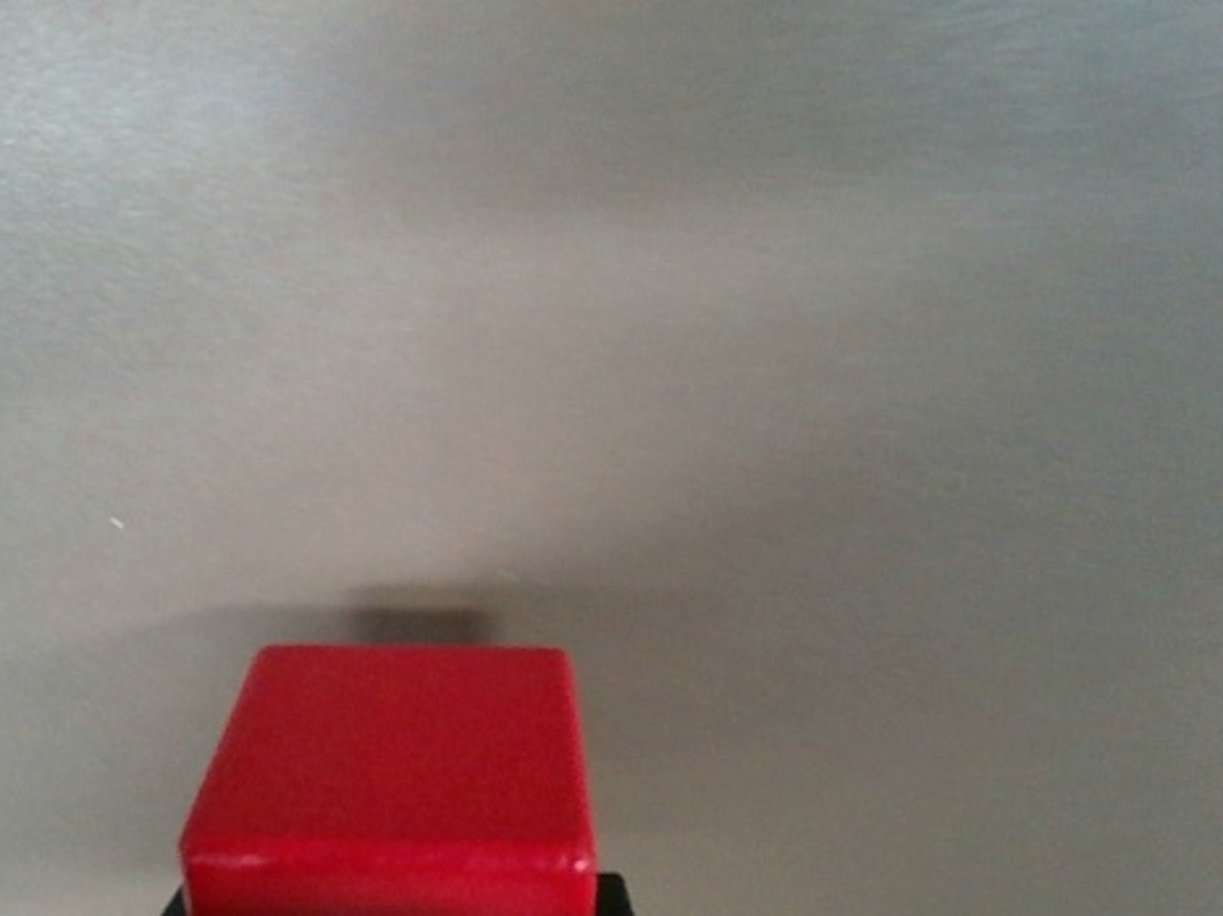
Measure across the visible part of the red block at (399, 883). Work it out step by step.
True span ≈ 5.1 cm
Endpoints: (187, 881), (593, 886)
Span in pixels = √((593 − 187)² + (886 − 881)²) = 406 px
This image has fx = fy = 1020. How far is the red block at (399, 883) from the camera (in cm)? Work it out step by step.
Depth = focal length × true span / span in pixels = 1020 × 5.1 / 406 = 12.8 cm
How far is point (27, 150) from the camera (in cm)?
15.9
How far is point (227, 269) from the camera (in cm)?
16.5
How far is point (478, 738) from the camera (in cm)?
14.4
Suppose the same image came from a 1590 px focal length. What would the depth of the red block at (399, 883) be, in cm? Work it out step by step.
Depth = focal length × true span / span in pixels = 1590 × 5.1 / 406 = 20.0 cm
